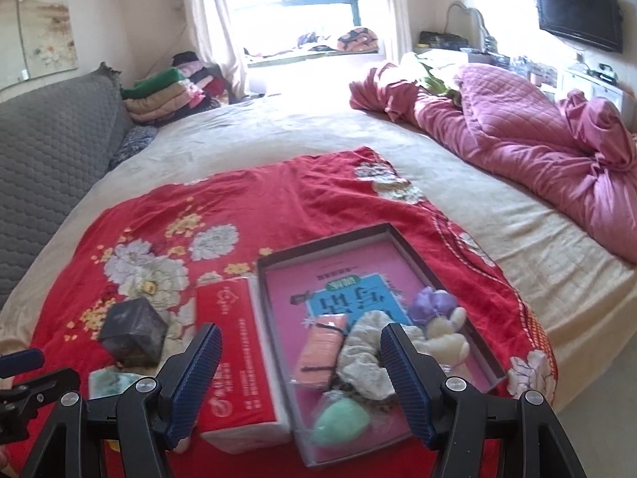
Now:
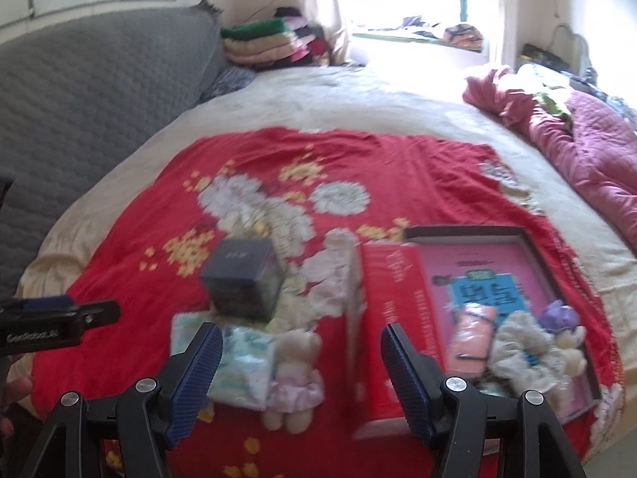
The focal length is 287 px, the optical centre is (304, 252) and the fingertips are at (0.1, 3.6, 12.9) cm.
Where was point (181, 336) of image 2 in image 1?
[95, 388]
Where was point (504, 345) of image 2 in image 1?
[349, 351]
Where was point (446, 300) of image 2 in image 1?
[304, 316]
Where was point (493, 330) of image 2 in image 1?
[342, 336]
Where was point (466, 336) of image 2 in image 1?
[311, 349]
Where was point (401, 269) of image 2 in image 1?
[227, 303]
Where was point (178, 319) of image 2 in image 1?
[92, 376]
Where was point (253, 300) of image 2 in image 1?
[138, 351]
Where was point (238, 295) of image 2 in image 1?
[125, 349]
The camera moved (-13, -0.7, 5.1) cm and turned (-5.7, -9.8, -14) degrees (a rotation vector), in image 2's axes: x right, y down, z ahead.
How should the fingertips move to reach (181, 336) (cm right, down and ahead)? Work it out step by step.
In image 1: (95, 388)
Lens distortion: too large to triangulate
Depth by eye ≈ 30.0 cm
Right of the camera ≈ -14.2 cm
Down from the camera ≈ 9.7 cm
Offset = (right, down, depth) − fingertips = (-14.2, 9.7, 30.0) − (0.1, 3.6, 12.9) = (-14.3, 6.1, 17.1) cm
If I closed now, would that point be between the fingertips? no
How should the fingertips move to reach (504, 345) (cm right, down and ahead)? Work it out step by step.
In image 1: (349, 351)
Lens distortion: too large to triangulate
Depth by eye ≈ 22.5 cm
Right of the camera ≈ 20.1 cm
Down from the camera ≈ 9.4 cm
Offset = (right, down, depth) − fingertips = (20.1, 9.4, 22.5) − (0.1, 3.6, 12.9) = (20.0, 5.8, 9.6) cm
If I closed now, would that point be between the fingertips? no
